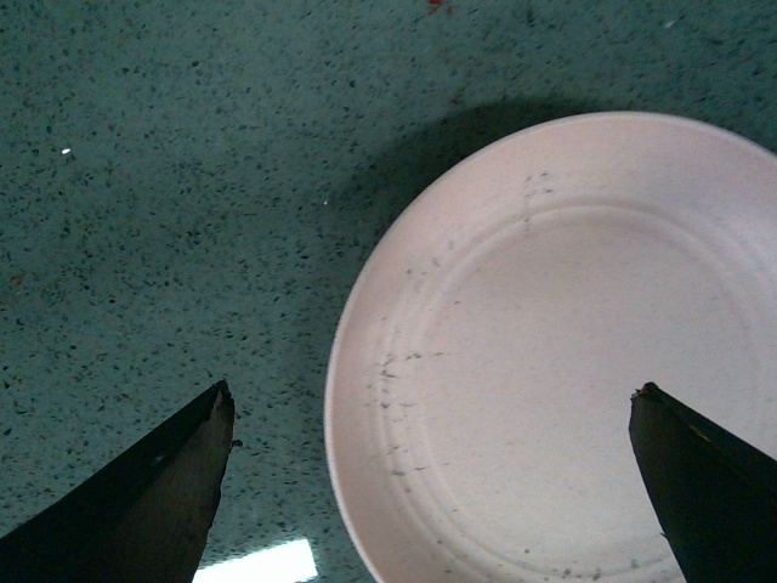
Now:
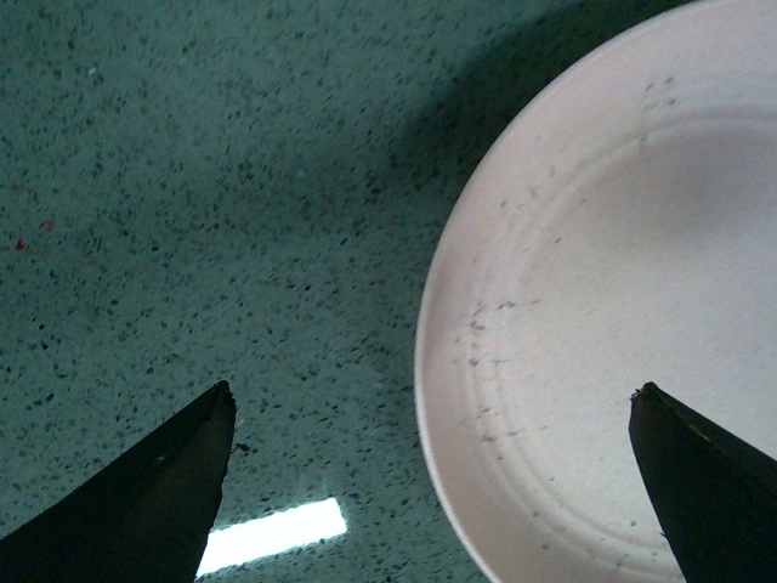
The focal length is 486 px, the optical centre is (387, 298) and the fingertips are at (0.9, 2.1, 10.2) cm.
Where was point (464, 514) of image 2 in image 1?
[369, 541]
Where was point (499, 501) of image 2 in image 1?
[406, 529]
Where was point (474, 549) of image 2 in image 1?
[378, 575]
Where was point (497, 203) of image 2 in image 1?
[403, 270]
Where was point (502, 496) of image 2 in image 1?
[408, 525]
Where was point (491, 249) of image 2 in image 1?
[399, 309]
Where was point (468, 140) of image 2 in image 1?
[383, 216]
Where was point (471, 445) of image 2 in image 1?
[381, 478]
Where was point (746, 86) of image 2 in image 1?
[607, 181]
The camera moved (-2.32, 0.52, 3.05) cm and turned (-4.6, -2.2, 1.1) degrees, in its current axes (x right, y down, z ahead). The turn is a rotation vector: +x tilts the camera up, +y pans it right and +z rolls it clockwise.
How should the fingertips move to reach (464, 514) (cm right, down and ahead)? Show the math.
Same point in image 1: (369, 541)
Lens distortion: small
Corrected for the turn = (369, 541) rotated by (4.6, 2.2, -1.1) degrees = (392, 494)
Shift in x = 392 − 464 = -72 px
Pixels from centre = 392 − 387 = 5 px
Depth = (focal length × move right − pixels from centre × move ahead) ÷ shift = (486 × (-2.32) − 5 × 3.05) ÷ (-72) = (-1127.52 − 15.25) ÷ (-72) = -1142.77 ÷ (-72) = 15.9 cm
Right of the camera = (x − centre x) × depth ÷ focal length = (464 − 387) × 15.9 ÷ 486 = 2.5 cm
Down from the camera = (y − centre y) × depth ÷ focal length = (514 − 298) × 15.9 ÷ 486 = 7.1 cm
From the fingertips = (right, down, depth) − fingertips = (2.5, 7.1, 15.9) − (0.9, 2.1, 10.2) = (1.6, 5.0, 5.7) cm
Between the fingers? no
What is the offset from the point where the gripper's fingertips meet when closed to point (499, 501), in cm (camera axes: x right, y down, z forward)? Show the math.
Same point in image 1: (406, 529)
Lens distortion: small
Corrected for the turn = (406, 529) rotated by (4.6, 2.2, -1.1) degrees = (428, 483)
Shift in x = 428 − 499 = -71 px
Pixels from centre = 428 − 387 = 41 px
Depth = (focal length × move right − pixels from centre × move ahead) ÷ shift = (486 × (-2.32) − 41 × 3.05) ÷ (-71) = (-1127.52 − 125.05) ÷ (-71) = -1252.57 ÷ (-71) = 17.6 cm
Right of the camera = (x − centre x) × depth ÷ focal length = (499 − 387) × 17.6 ÷ 486 = 4.1 cm
Down from the camera = (y − centre y) × depth ÷ focal length = (501 − 298) × 17.6 ÷ 486 = 7.4 cm
From the fingertips = (right, down, depth) − fingertips = (4.1, 7.4, 17.6) − (0.9, 2.1, 10.2) = (3.2, 5.3, 7.4) cm
Between the fingers? no
